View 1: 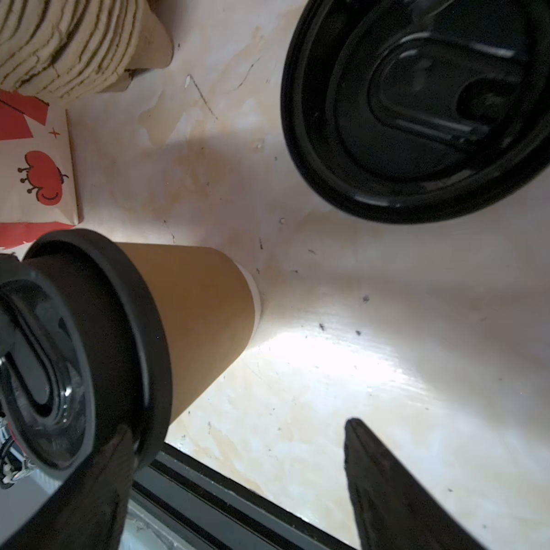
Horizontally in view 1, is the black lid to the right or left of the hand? right
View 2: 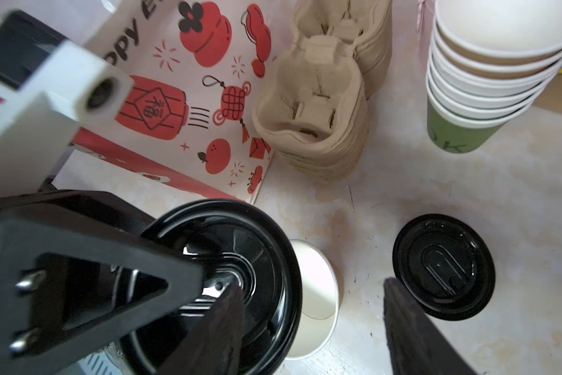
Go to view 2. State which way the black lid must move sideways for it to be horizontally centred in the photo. left
